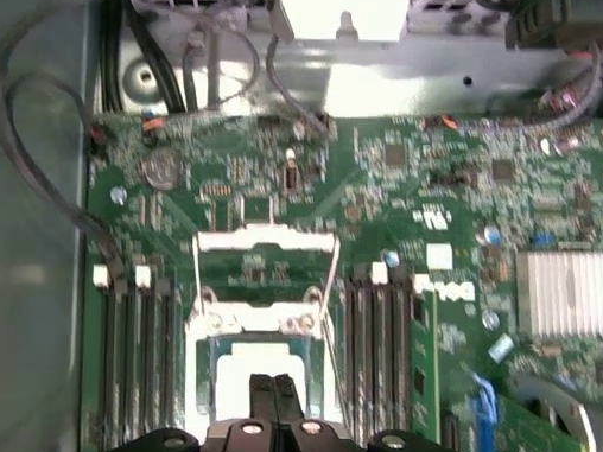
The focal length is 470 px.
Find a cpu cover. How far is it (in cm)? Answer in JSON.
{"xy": [267, 236], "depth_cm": 24.4}
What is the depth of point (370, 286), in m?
0.24
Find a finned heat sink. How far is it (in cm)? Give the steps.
Location: (565, 295)
Endpoints: (565, 252), (568, 334)
Size in pixels = √((568 − 565)² + (334 − 252)²) = 82 px
True size ≈ 4.2 cm
Depth = focal length × true size ÷ size in pixels = 470 × 4.2 ÷ 82 = 24.1 cm
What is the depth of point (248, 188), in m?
0.25
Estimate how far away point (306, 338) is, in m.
0.24
